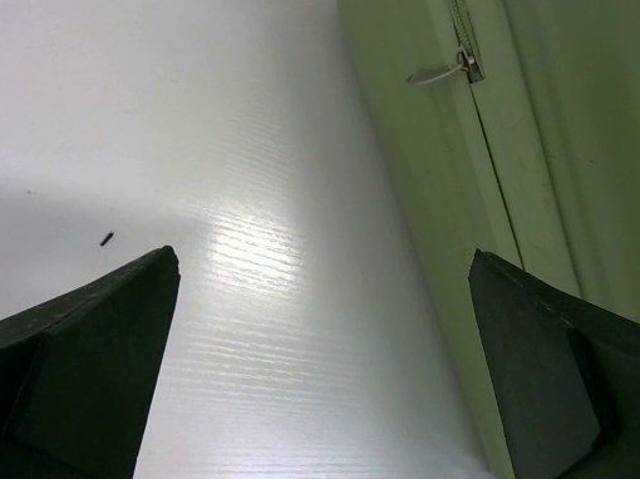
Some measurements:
Measuring the luggage seen at (549, 50)'s sideways offset from the gripper along the camera's right-to-left axis, is it negative or positive?
=> negative
If someone wants the gripper to back off from the luggage seen at (549, 50), which way, right or left, should they move it in the camera's view?
=> left
Relative to the gripper in the camera image, which side does the zipper slider seen at (464, 63) leave unoccupied, right or left?
=> left
